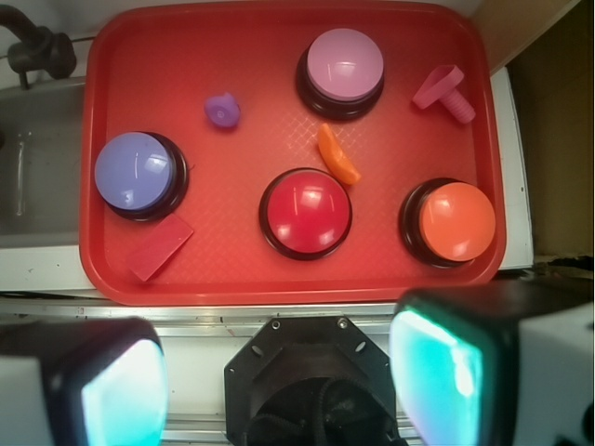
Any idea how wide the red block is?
30 millimetres
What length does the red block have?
69 millimetres
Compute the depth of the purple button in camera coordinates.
267 millimetres
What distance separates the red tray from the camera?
312 millimetres
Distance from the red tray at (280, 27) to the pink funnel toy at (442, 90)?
176 millimetres
